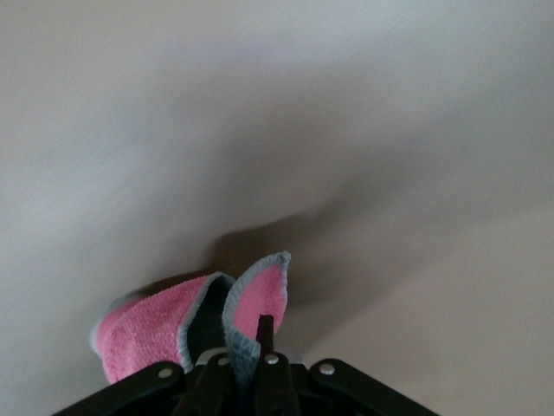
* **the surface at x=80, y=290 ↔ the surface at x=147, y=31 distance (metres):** 0.164
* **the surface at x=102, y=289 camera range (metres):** 0.213
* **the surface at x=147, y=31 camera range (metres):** 0.149
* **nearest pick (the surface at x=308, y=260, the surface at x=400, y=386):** surface at x=308, y=260
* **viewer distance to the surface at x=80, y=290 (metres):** 0.215
